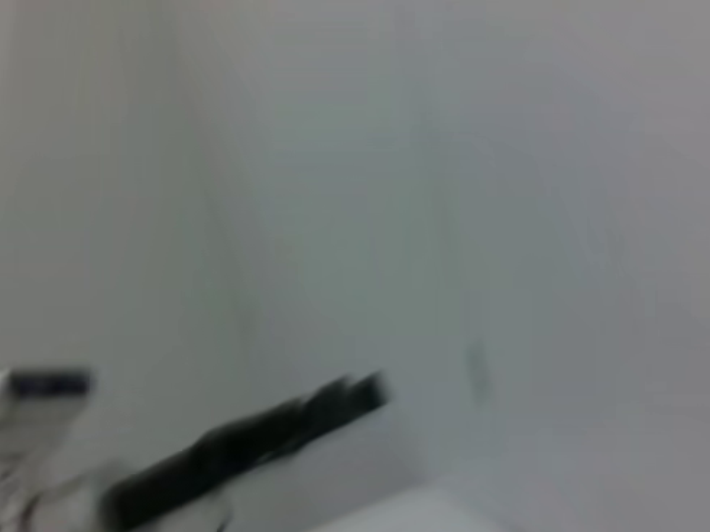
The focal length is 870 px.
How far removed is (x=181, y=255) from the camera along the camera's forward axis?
0.96m

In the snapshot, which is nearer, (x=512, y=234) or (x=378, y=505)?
(x=512, y=234)

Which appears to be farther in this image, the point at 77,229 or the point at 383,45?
the point at 77,229

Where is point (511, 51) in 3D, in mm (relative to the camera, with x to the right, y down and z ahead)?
(90, -123, 502)

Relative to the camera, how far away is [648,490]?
0.47 meters

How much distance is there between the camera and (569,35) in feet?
1.48

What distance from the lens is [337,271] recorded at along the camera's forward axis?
32.84 inches

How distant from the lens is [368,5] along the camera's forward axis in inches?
26.02

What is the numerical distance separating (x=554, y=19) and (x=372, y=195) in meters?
0.29

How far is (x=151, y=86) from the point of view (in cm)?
94.6

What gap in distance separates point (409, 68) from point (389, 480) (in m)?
0.42

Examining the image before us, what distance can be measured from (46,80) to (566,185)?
1.986 feet

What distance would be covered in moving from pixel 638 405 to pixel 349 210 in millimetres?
373

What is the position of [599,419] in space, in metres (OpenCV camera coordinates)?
(0.141, 0.089, 0.503)

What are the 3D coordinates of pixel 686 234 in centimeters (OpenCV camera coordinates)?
(15.3, -1.4, 40.2)

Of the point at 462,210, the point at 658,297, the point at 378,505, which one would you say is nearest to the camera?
the point at 658,297

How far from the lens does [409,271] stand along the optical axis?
2.291 feet

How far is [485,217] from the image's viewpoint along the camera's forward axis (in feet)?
1.89

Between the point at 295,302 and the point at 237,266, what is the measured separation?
85 mm

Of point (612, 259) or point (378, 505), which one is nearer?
point (612, 259)

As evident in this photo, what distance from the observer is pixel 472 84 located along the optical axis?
1.811 feet

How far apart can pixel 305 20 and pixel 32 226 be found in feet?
1.13

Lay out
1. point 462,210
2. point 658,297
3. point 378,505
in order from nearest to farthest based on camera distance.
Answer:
point 658,297, point 462,210, point 378,505
